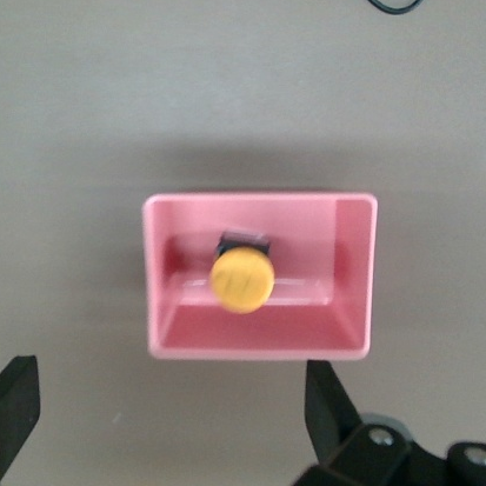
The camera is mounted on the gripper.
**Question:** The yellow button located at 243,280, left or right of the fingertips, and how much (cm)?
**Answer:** 3.4 right

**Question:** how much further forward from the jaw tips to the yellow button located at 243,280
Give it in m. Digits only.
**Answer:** 0.116

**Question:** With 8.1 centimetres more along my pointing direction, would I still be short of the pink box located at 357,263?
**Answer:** yes

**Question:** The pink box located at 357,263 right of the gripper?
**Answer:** yes

